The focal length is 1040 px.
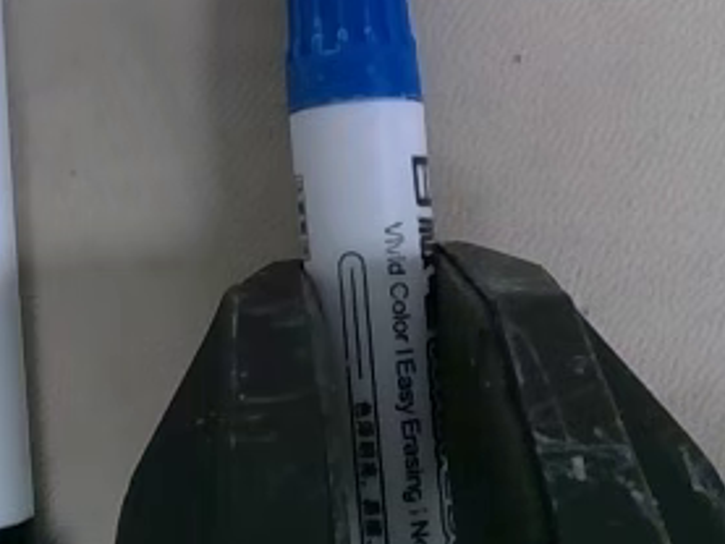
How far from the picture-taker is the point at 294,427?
72 mm

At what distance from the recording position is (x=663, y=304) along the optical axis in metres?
0.116

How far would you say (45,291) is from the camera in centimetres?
11.7

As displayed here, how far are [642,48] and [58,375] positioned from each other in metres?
0.075

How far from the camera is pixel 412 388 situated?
0.318 feet

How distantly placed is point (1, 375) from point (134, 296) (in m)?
0.017

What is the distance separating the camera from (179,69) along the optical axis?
0.116m

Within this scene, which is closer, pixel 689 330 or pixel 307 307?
pixel 307 307

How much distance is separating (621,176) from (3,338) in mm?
70

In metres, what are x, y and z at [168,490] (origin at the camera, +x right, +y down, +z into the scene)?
(-0.013, 0.015, 0.069)

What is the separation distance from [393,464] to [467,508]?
12 mm

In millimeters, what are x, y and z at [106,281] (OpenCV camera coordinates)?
(-29, 1, 117)

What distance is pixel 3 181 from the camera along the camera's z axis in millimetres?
113

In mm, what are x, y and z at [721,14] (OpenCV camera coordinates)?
(39, -28, 115)

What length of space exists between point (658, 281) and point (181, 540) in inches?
2.66

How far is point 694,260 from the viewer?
11.5 centimetres

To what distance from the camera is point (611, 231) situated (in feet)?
0.379

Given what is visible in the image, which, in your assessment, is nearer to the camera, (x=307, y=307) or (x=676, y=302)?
(x=307, y=307)

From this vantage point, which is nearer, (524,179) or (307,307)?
(307,307)

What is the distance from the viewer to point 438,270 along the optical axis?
0.319 feet
